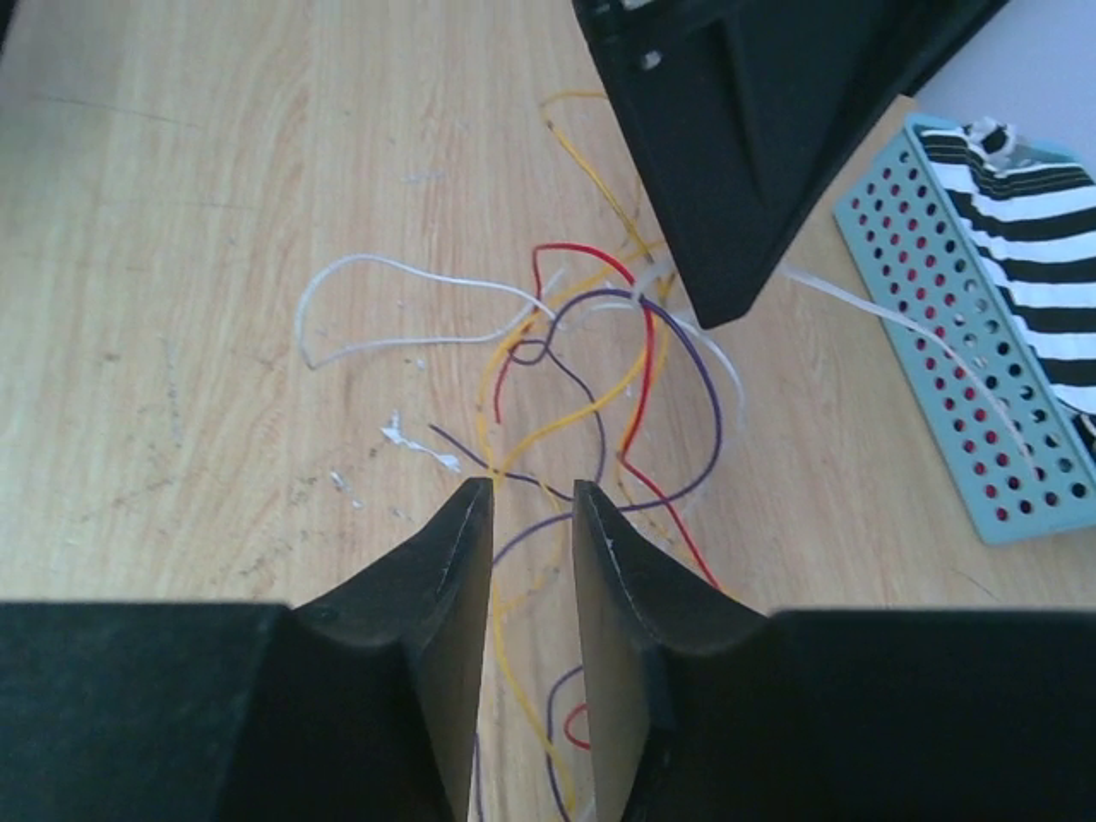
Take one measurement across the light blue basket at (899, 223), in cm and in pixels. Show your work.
True size ≈ 27.1 cm
Opposite edges: (886, 148), (1043, 533)
Apparent size = √((1043 − 886)² + (533 − 148)²) = 416 px
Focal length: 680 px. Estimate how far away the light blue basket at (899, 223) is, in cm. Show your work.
Depth = focal length × true size / apparent size = 680 × 27.1 / 416 = 44.3 cm
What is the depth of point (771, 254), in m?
0.161
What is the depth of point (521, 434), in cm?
33.3
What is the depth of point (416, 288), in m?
0.348
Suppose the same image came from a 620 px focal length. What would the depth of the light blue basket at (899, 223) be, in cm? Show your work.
Depth = focal length × true size / apparent size = 620 × 27.1 / 416 = 40.4 cm
